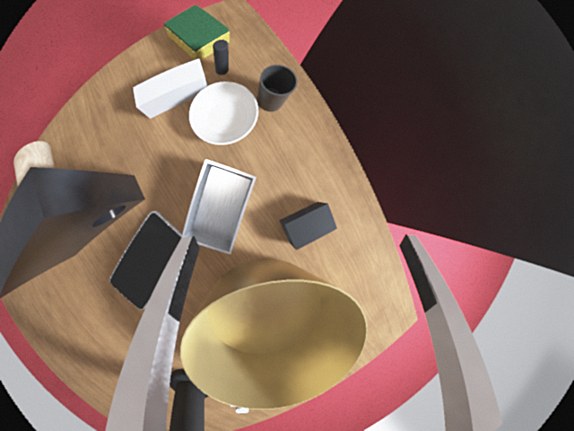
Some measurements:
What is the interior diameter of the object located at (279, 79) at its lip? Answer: 4.1 cm
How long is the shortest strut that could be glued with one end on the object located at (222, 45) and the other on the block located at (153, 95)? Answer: 1.9 cm
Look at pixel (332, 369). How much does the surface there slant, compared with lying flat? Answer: 81 degrees
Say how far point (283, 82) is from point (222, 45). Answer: 9.4 cm
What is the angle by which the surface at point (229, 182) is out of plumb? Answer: 90 degrees
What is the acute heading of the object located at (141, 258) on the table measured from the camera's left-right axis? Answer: 46 degrees
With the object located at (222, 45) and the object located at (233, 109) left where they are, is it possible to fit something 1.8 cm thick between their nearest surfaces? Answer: Yes
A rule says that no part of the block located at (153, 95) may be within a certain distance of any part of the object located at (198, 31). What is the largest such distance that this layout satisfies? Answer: 2.8 cm
